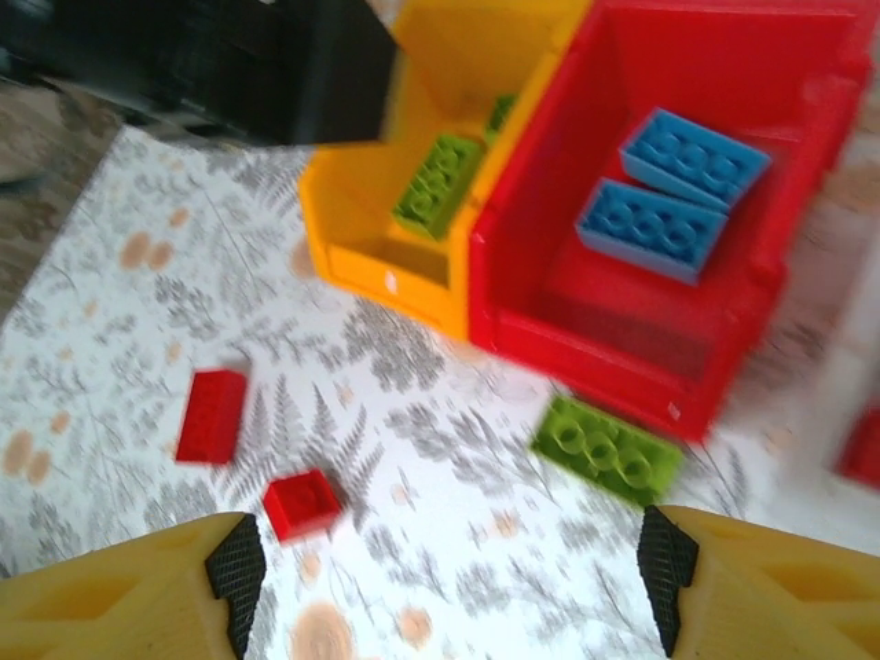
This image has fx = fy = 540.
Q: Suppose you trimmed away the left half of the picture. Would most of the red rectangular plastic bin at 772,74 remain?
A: Yes.
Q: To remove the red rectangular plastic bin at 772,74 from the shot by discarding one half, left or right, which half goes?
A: Right.
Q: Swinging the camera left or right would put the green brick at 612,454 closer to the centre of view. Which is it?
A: Right.
